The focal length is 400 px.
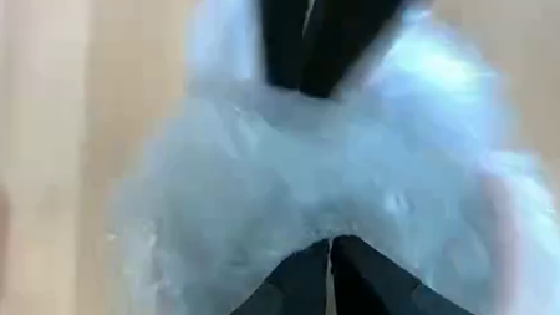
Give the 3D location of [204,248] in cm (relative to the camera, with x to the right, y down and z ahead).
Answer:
(-2.0, 2.4, 10.8)

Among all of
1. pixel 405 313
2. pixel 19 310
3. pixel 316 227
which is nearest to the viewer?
pixel 405 313

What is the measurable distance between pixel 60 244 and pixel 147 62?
3.13 inches

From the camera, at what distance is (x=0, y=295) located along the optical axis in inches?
6.25

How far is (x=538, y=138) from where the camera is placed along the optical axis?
0.557ft

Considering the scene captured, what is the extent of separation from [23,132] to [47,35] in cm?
3.9

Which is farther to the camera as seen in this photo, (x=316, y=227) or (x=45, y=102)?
(x=45, y=102)

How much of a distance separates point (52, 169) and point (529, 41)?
205mm

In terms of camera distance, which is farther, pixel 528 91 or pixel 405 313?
pixel 528 91

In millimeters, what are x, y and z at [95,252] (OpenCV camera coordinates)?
(-73, 37, 160)

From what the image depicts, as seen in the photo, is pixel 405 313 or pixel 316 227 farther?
pixel 316 227

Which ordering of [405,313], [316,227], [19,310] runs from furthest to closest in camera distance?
[19,310] > [316,227] > [405,313]

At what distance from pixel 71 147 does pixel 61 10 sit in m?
0.05

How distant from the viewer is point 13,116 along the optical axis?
6.41 inches

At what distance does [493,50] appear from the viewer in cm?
17.1

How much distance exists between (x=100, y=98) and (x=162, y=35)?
0.115 feet

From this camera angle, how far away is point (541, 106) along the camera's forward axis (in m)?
0.17

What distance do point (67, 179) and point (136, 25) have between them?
0.07 metres

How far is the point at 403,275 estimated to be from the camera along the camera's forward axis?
0.07 meters

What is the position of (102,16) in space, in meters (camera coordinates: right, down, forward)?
(-0.070, -0.055, 0.166)

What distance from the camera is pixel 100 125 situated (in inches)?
6.45

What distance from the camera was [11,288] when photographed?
159 millimetres

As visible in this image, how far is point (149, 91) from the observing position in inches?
6.50
